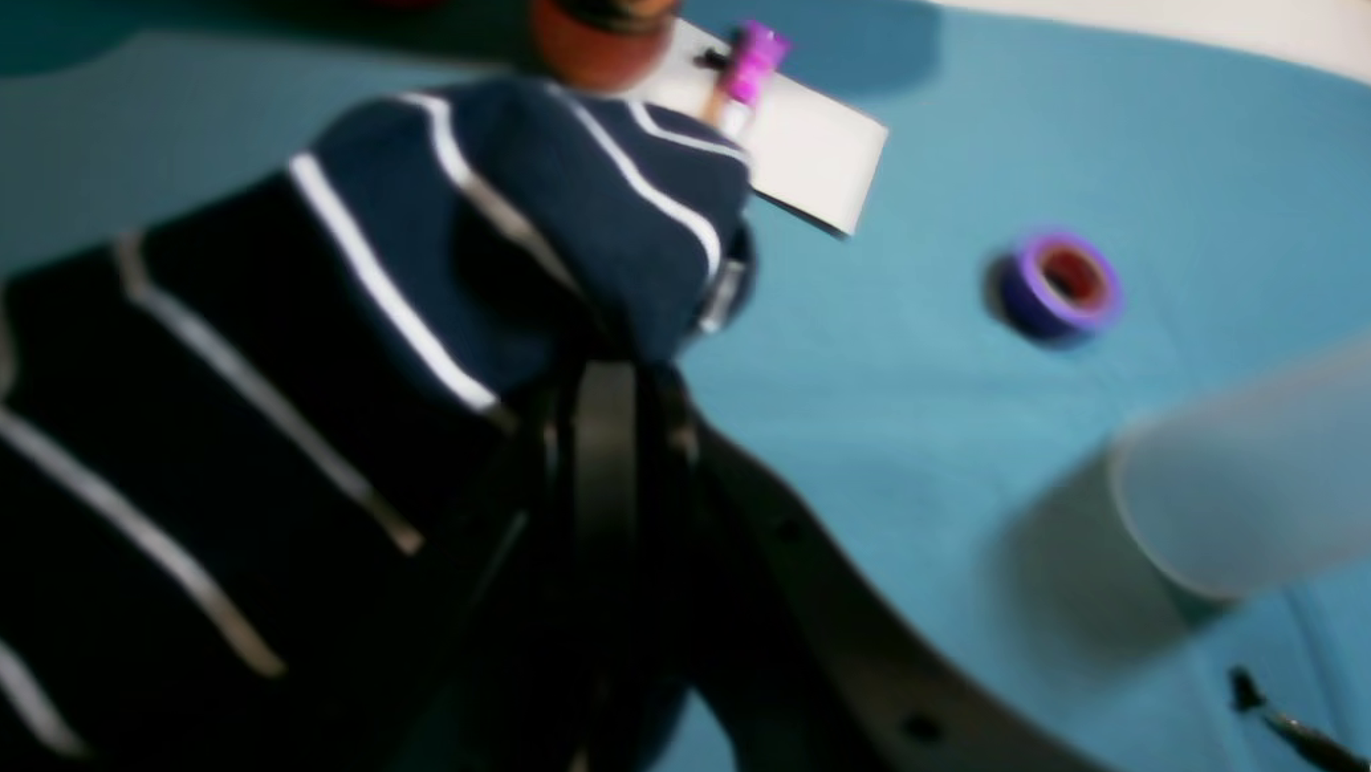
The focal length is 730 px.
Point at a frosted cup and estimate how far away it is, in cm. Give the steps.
Location: (1309, 466)
Edge pixels: (1284, 370), (1359, 556)
Size in the image = √((1359 - 1284)² + (556 - 370)²) = 201 px
True size ≈ 6.7 cm
Depth = focal length · true size / size in the image = 730 · 6.7 / 201 = 24.3 cm
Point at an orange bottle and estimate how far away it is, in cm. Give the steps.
Location: (602, 15)
Edge pixels: (535, 34), (671, 34)
Size in the image = 671 - 535 = 136 px
True size ≈ 5.7 cm
Depth = focal length · true size / size in the image = 730 · 5.7 / 136 = 30.6 cm
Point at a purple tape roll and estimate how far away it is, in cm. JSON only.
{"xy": [1061, 293], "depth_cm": 33.1}
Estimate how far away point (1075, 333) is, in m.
0.323
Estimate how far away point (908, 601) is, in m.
0.251
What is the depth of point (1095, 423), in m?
0.311
